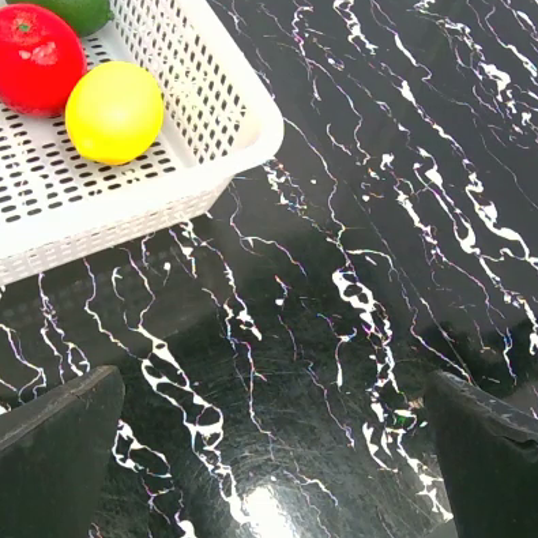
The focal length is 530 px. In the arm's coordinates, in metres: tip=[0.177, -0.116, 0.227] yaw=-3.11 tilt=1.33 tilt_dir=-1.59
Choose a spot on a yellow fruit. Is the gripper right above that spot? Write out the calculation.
Yellow fruit: at (116, 104)
Going straight down, the gripper lands at: (209, 491)
Error right in the image ≈ -0.089 m
Error up in the image ≈ 0.253 m
Image right, in the arm's axes = (cos(yaw), sin(yaw)) = (cos(-3.11), sin(-3.11)) = (-1.000, -0.032)
Image up, in the arm's axes = (-sin(yaw), cos(yaw)) = (0.032, -1.000)
Move = error right × image right + error up × image up = -0.089 × (-1.000, -0.032) + 0.253 × (0.032, -1.000) = (0.097, -0.250) m
New position = tip + move = (0.177, -0.116) + (0.097, -0.250) = (0.274, -0.366) m
Length of the move = √(0.097² + (-0.250)²) = 0.268 m
Lined up (within 0.02 m)? 0.268 ≥ 0.02, so no
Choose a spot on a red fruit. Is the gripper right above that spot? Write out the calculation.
Red fruit: at (30, 53)
Going straight down, the gripper lands at: (209, 491)
Error right in the image ≈ -0.155 m
Error up in the image ≈ 0.290 m
Image right, in the arm's axes = (cos(yaw), sin(yaw)) = (cos(-3.11), sin(-3.11)) = (-1.000, -0.032)
Image up, in the arm's axes = (-sin(yaw), cos(yaw)) = (0.032, -1.000)
Move = error right × image right + error up × image up = -0.155 × (-1.000, -0.032) + 0.290 × (0.032, -1.000) = (0.164, -0.285) m
New position = tip + move = (0.177, -0.116) + (0.164, -0.285) = (0.341, -0.401) m
Length of the move = √(0.164² + (-0.285)²) = 0.329 m
Lined up (within 0.02 m)? 0.329 ≥ 0.02, so no
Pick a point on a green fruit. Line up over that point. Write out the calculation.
Green fruit: at (79, 3)
Going straight down, the gripper lands at: (209, 491)
Error right in the image ≈ -0.137 m
Error up in the image ≈ 0.375 m
Image right, in the arm's axes = (cos(yaw), sin(yaw)) = (cos(-3.11), sin(-3.11)) = (-1.000, -0.032)
Image up, in the arm's axes = (-sin(yaw), cos(yaw)) = (0.032, -1.000)
Move = error right × image right + error up × image up = -0.137 × (-1.000, -0.032) + 0.375 × (0.032, -1.000) = (0.149, -0.371) m
New position = tip + move = (0.177, -0.116) + (0.149, -0.371) = (0.326, -0.487) m
Length of the move = √(0.149² + (-0.371)²) = 0.400 m
Lined up already (within 0.02 m)? 0.400 ≥ 0.02, so no
